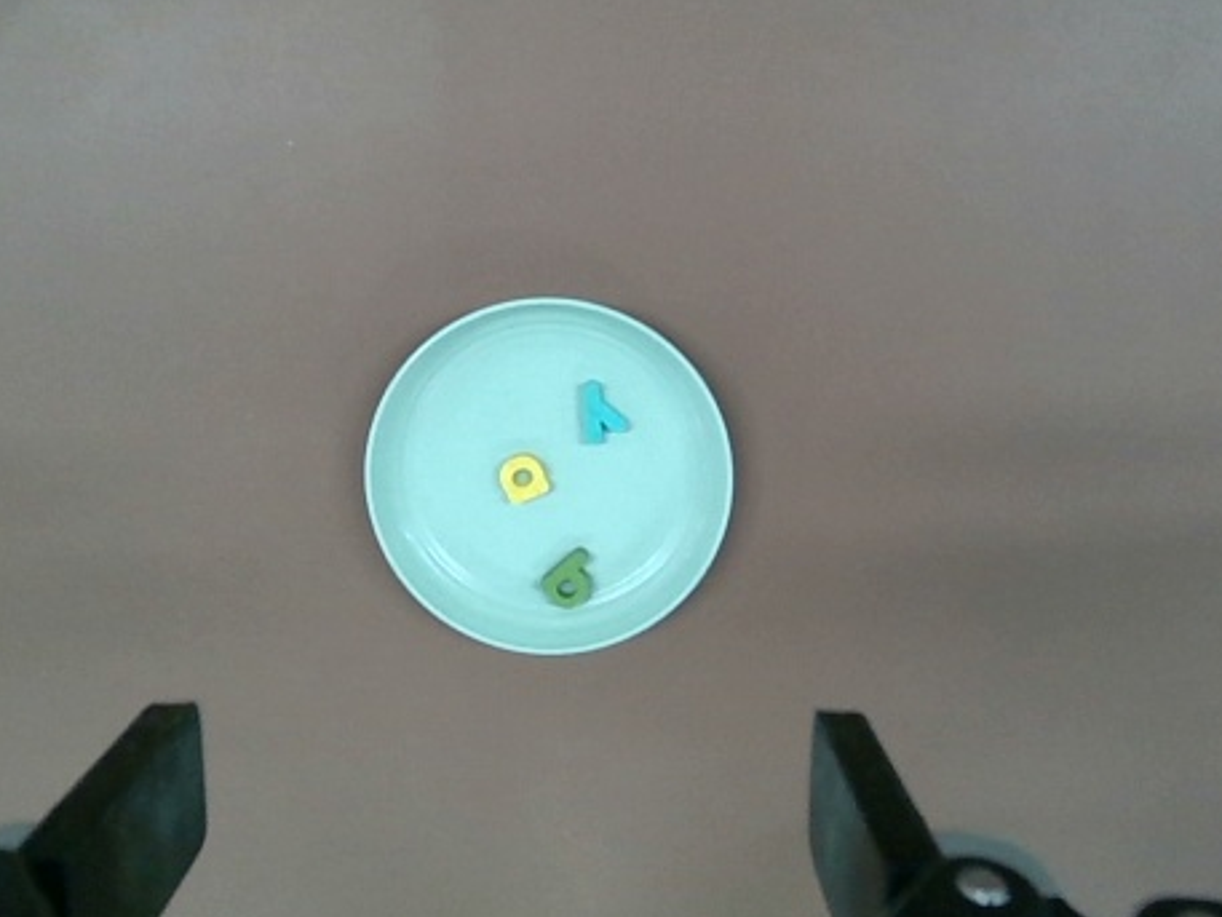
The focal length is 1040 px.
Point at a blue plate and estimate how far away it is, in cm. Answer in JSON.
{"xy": [568, 386], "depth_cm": 56.8}
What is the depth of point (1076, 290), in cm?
55.7
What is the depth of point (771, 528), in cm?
58.3
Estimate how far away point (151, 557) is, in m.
0.599
